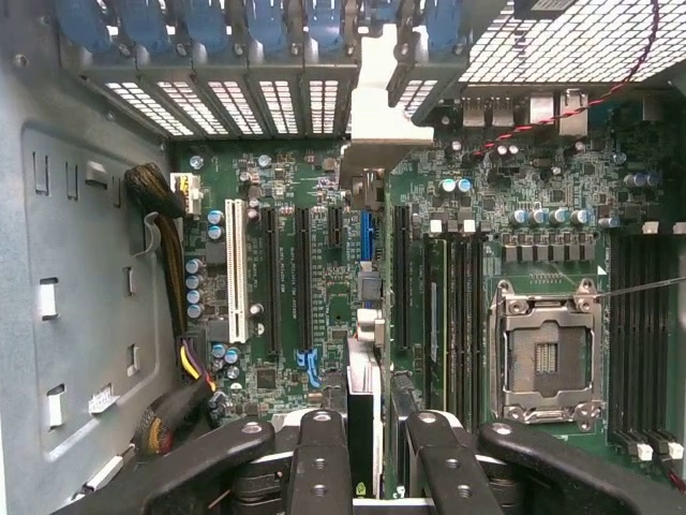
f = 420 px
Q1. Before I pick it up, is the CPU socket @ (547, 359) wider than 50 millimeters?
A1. yep

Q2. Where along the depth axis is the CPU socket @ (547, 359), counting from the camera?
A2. It's 0.274 meters away.

